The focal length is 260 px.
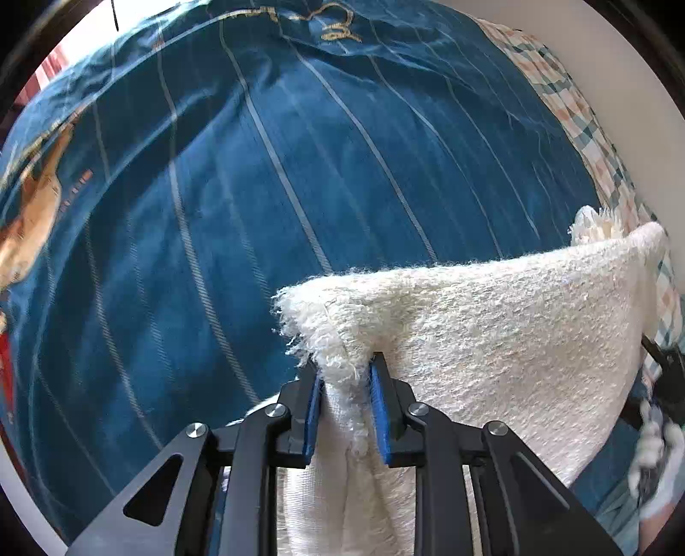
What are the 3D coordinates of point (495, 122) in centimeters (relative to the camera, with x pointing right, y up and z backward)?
(18.8, 21.0, -23.9)

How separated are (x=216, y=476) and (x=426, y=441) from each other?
0.215 feet

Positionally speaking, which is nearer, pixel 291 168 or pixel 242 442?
pixel 242 442

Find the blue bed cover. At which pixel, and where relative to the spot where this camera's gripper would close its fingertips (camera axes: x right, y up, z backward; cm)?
(300, 171), offset (-3.3, 12.2, -4.8)

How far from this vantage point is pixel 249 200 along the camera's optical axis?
0.166 meters

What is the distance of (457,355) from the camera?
0.131 m

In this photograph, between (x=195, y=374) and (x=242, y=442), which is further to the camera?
(x=195, y=374)

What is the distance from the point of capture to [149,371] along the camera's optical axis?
0.131 m

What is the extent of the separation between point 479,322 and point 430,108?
0.224 meters

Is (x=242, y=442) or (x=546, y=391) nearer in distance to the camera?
(x=242, y=442)

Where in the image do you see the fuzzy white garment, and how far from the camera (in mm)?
[492, 342], 135 mm

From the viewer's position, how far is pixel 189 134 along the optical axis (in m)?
0.159

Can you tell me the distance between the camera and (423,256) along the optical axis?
189 mm

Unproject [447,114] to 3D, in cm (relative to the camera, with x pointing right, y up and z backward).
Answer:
(11.0, 19.0, -22.3)

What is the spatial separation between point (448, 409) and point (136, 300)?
202 millimetres

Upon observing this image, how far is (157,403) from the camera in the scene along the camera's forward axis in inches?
5.11

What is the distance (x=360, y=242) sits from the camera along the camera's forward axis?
0.181 m

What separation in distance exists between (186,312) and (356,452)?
12.8 cm

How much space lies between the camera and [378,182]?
0.190m
